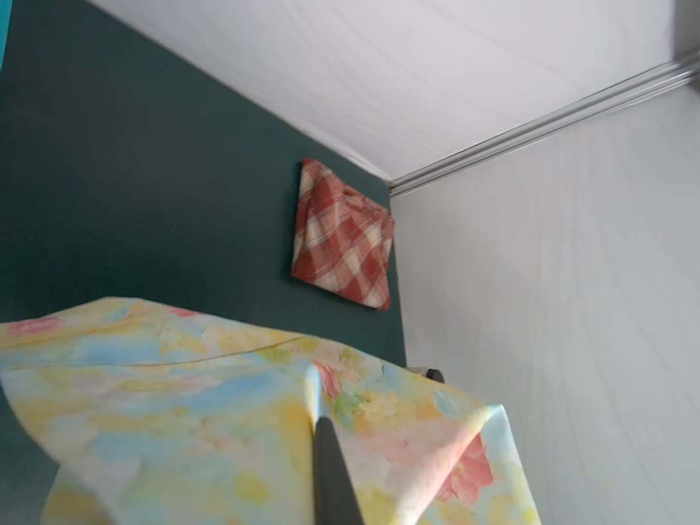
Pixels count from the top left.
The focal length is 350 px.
Could you check which is nearer to the camera, the point at x=40, y=130 or the point at x=246, y=142?
the point at x=40, y=130
Given the point at x=60, y=192 and the point at x=438, y=33, return the one farther from the camera.
the point at x=438, y=33
Say the depth of the point at x=267, y=512. Answer in meters.
0.078 metres
